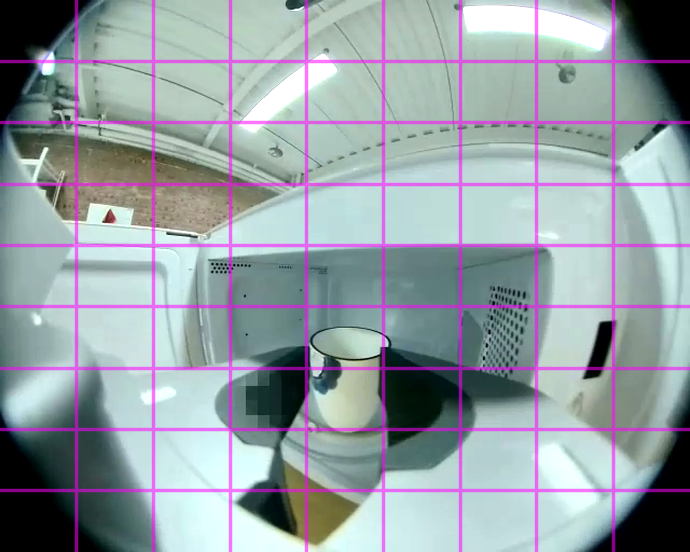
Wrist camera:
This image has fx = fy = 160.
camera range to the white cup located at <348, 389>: 4.1 in.
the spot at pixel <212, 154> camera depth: 62.8 in.
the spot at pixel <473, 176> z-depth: 1.6 in.
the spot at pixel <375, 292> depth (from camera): 13.5 in.
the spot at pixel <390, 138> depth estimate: 73.3 in.
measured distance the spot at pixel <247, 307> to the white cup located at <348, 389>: 7.9 in.
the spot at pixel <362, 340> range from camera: 5.5 in.
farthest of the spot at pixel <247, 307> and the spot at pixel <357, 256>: The spot at pixel <247, 307>.
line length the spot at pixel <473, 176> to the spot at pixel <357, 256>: 2.4 in.
